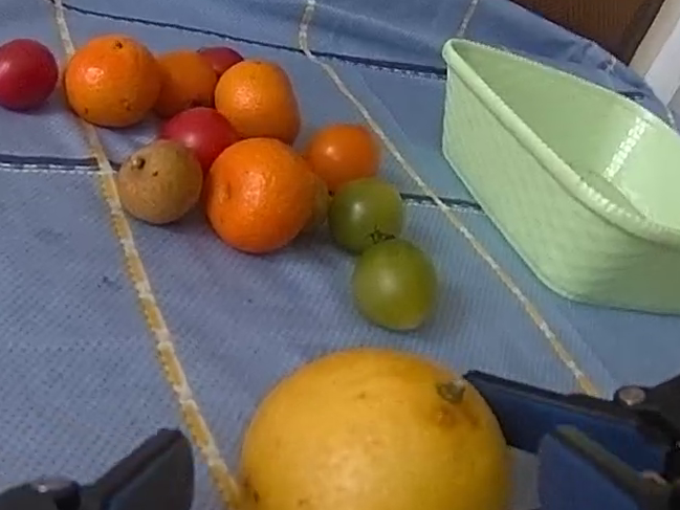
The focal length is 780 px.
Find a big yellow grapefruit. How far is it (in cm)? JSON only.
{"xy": [372, 461], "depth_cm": 14.1}
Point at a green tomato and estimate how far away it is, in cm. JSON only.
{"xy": [396, 286], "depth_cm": 24.8}
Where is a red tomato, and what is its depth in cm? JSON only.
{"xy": [23, 73], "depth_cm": 26.0}
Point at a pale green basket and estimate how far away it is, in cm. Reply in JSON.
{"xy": [640, 235], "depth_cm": 28.7}
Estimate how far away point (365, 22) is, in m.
0.466
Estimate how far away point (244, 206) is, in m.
0.244
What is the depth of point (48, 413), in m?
0.174
